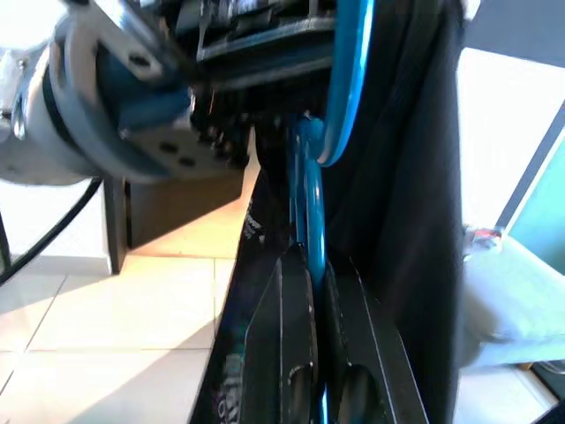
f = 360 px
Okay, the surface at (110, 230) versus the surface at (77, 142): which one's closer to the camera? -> the surface at (77, 142)
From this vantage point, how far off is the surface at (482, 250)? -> 44.1 in
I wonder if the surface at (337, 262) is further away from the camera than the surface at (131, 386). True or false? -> false
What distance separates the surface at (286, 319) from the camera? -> 2.7 in
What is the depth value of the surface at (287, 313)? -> 2.7 in
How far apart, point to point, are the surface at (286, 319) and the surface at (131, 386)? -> 41.0 in
